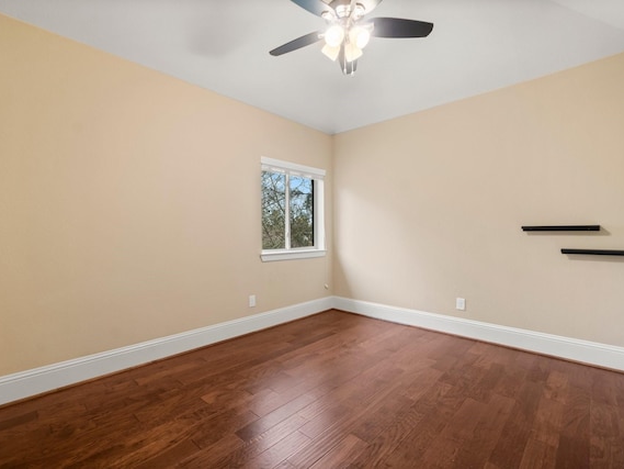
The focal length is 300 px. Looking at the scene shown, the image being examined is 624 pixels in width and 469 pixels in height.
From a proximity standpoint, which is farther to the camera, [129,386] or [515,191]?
[515,191]

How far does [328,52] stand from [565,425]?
2637 mm

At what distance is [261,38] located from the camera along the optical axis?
86.6 inches

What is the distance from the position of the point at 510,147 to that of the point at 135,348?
153 inches

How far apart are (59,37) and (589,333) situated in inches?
188

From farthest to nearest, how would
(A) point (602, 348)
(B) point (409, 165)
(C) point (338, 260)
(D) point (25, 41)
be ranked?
(C) point (338, 260) → (B) point (409, 165) → (A) point (602, 348) → (D) point (25, 41)

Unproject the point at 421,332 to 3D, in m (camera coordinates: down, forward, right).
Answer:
(1.10, 3.35, 1.23)

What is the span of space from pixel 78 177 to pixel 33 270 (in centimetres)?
72

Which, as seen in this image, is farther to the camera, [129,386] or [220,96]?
[220,96]

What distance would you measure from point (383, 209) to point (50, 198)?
3.31 m

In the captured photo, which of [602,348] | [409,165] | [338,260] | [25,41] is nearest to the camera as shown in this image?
[25,41]

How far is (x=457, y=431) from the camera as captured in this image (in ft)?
5.53

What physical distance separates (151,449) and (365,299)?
2.96 meters

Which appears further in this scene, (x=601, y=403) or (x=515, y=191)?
(x=515, y=191)

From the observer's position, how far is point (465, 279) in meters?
3.22

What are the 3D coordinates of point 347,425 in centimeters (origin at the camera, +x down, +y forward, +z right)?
(110, 172, 20)

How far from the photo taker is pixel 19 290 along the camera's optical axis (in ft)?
6.32

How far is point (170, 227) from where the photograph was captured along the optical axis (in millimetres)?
2679

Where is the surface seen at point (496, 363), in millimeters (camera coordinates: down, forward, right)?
(1104, 2583, 1581)

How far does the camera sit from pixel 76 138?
7.07ft

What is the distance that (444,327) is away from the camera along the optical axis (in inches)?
131

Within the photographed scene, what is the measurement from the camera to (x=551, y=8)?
76.2 inches

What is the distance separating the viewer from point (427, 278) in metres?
3.48
